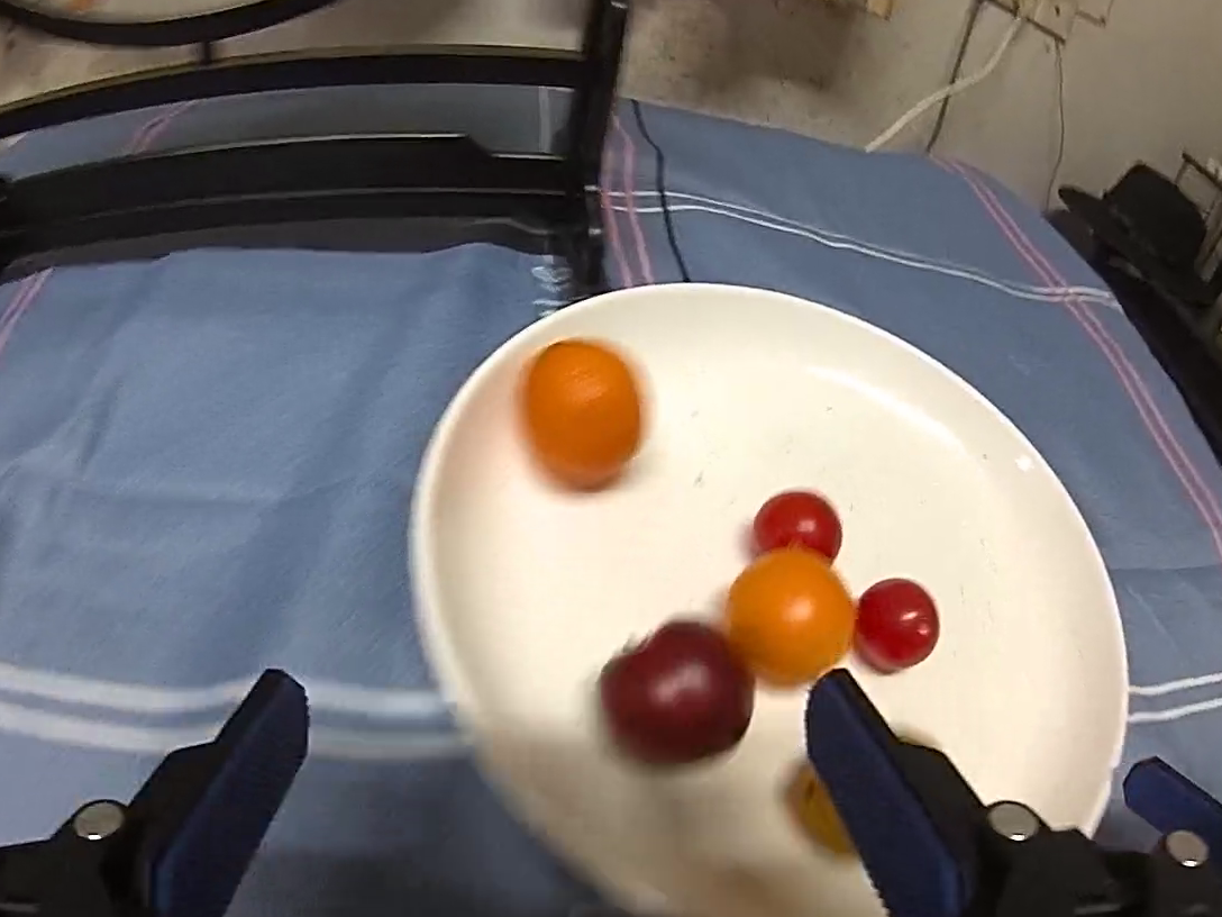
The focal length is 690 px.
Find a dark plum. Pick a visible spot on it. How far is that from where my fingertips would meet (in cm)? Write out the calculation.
Where the fingertips would meet: at (553, 676), depth ≈ 13.1 cm
Dark plum: at (678, 690), depth ≈ 15.8 cm
Forward = object depth − fingertip depth = 15.8 − 13.1 = 2.7 cm
Right of the fingertips ≈ 3.0 cm
Down from the fingertips ≈ 1.1 cm
Distance = √(forward² + right² + down²) = √(2.7² + 3.0² + 1.1²) = 4.2 cm
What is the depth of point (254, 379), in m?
0.26
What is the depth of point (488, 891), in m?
0.16
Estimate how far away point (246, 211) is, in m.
0.28
